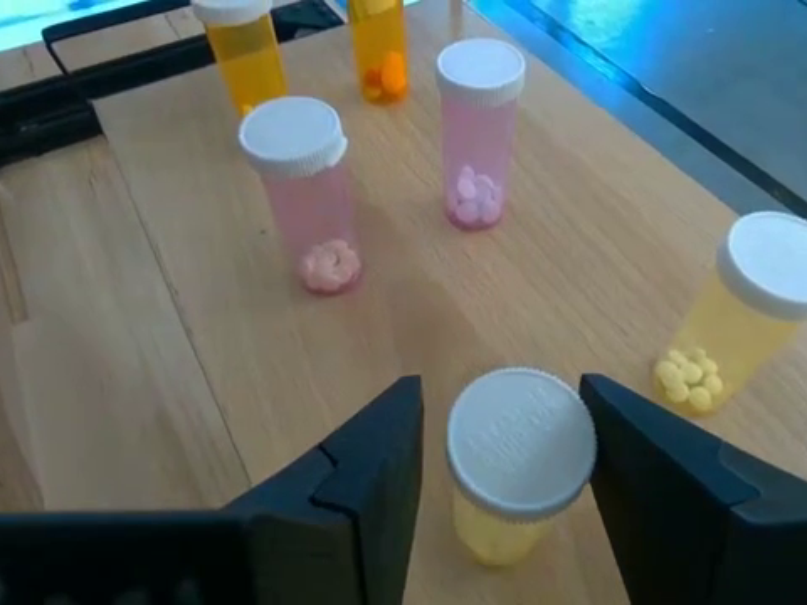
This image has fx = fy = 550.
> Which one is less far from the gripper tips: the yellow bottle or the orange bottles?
the yellow bottle
